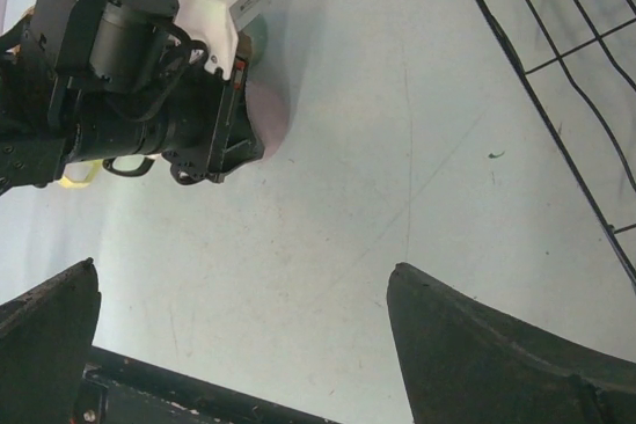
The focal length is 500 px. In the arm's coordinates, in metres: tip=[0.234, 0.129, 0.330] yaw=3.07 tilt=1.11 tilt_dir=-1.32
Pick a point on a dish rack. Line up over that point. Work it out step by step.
Dish rack: at (606, 7)
Going straight down, the gripper lands at: (450, 275)
Gap right in the picture ≈ 0.123 m
Gap up in the picture ≈ 0.200 m
Picture right, in the arm's axes = (cos(yaw), sin(yaw)) = (cos(3.07), sin(3.07)) = (-0.997, 0.072)
Picture up, in the arm's axes = (-sin(yaw), cos(yaw)) = (-0.072, -0.997)
Move = gap right × picture right + gap up × picture up = 0.123 × (-0.997, 0.072) + 0.200 × (-0.072, -0.997) = (-0.137, -0.191) m
Goal = tip + move = (0.234, 0.129) + (-0.137, -0.191) = (0.097, -0.062) m
Distance to move = √((-0.137)² + (-0.191)²) = 0.235 m
Lined up already (within 0.02 m)? 0.235 ≥ 0.02, so no
